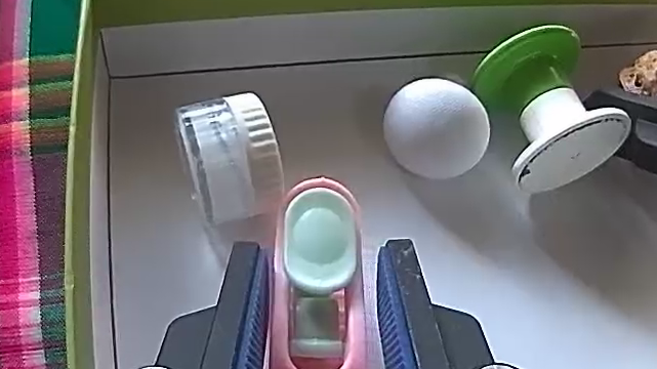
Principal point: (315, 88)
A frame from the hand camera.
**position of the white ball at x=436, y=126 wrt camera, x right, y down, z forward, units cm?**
(2.7, 0.6, 14.6)

